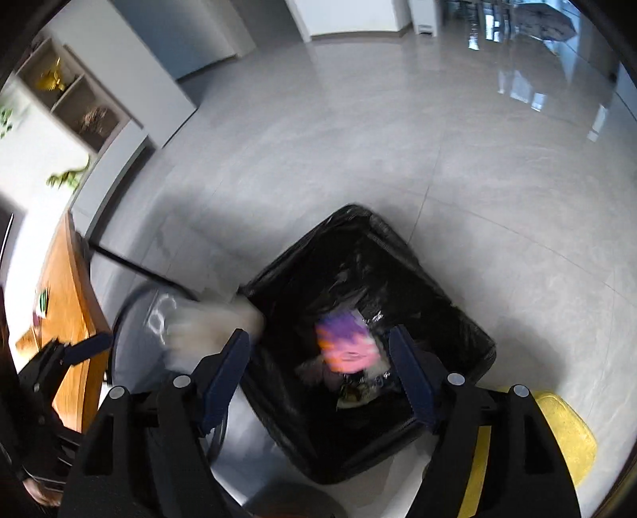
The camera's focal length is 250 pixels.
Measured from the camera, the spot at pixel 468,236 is 494 mm away.
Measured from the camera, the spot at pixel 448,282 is 476 mm away.
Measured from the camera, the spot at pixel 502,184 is 503 mm away.
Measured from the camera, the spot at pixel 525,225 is 450 mm away.
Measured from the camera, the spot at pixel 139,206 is 1017 mm away.
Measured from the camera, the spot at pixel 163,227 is 857 mm away.
